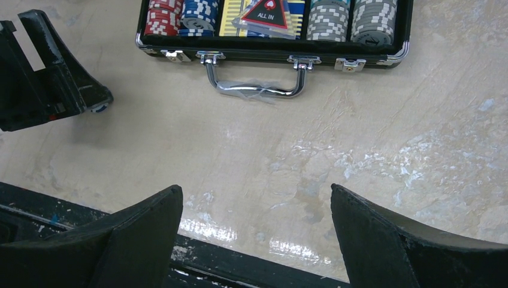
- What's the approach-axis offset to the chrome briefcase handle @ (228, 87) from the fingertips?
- Approximately 17.6 cm.
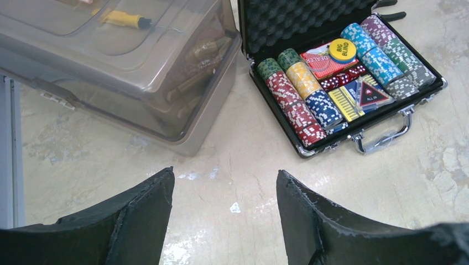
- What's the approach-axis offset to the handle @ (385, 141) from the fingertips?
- Approximately 18.0 cm.
